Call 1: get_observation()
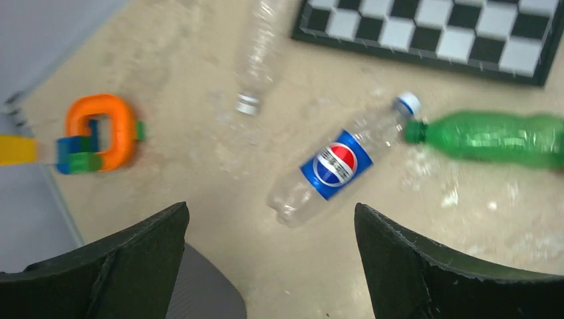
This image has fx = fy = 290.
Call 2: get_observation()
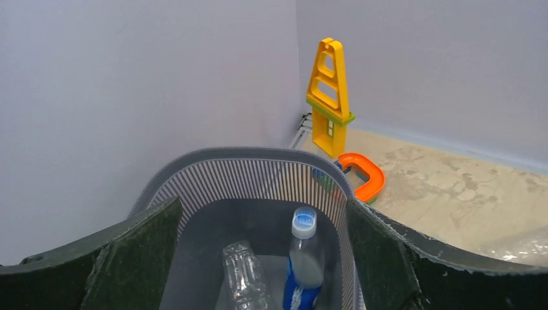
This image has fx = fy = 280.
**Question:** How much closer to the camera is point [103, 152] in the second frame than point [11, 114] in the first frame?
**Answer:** 25.9 centimeters.

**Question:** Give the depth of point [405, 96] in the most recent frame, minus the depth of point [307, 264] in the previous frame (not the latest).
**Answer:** 25.7 centimeters.

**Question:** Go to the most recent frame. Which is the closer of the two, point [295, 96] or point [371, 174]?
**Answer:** Point [371, 174].

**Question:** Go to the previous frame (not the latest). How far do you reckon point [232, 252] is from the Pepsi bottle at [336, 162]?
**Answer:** Roughly 22.0 centimeters.

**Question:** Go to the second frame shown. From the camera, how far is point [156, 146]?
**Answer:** Roughly 39.3 centimeters.

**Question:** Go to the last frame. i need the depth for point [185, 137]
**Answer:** Roughly 44.2 centimeters.

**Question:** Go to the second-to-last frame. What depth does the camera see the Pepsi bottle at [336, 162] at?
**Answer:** Roughly 34.6 centimeters.

